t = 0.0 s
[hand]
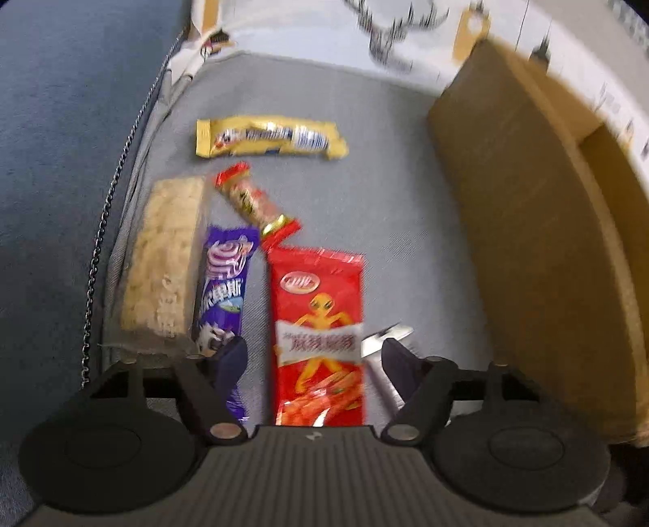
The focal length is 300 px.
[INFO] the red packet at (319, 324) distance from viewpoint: 7.1 inches.
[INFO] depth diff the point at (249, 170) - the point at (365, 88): -2.8 inches.
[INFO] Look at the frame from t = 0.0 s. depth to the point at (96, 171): 5.3 inches.
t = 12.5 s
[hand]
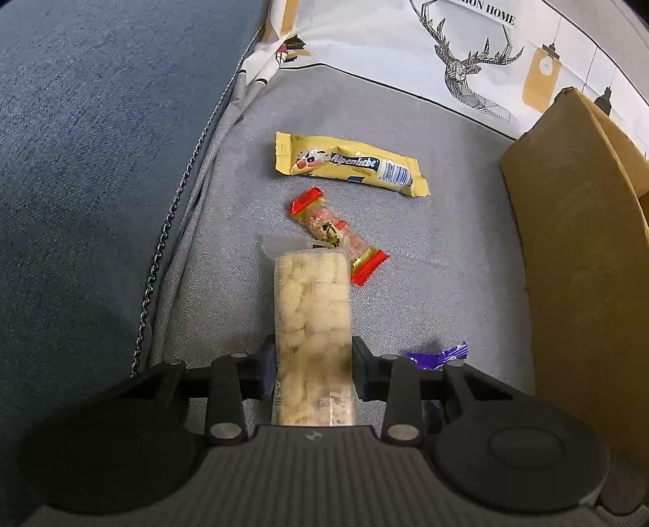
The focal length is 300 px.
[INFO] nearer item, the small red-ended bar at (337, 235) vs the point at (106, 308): The point at (106, 308).
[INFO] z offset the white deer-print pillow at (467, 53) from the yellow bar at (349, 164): 4.6 inches.
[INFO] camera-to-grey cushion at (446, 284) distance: 8.1 inches.
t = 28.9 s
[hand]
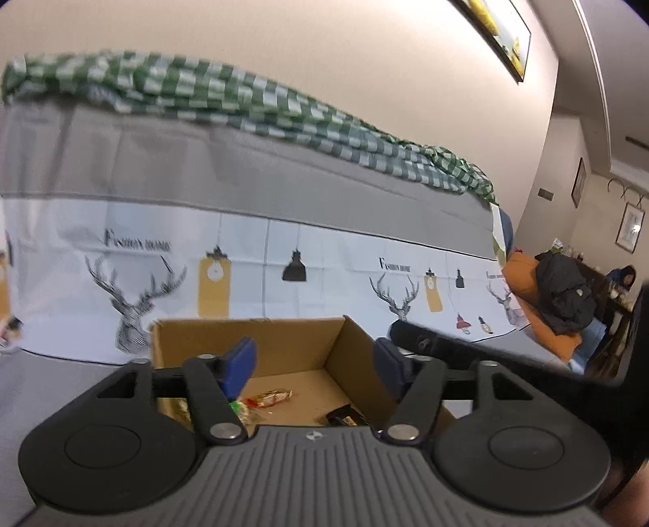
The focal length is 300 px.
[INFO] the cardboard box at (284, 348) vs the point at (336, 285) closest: The cardboard box at (284, 348).
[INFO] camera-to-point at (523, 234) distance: 88.0 inches.
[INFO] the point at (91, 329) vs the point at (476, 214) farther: The point at (476, 214).
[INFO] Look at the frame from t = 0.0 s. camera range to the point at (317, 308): 7.3 inches.
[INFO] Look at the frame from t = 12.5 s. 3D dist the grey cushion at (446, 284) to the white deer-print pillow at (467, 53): 14.9 inches.
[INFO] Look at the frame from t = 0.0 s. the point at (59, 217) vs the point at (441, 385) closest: The point at (441, 385).
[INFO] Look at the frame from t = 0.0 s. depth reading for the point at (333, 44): 12.8 inches.
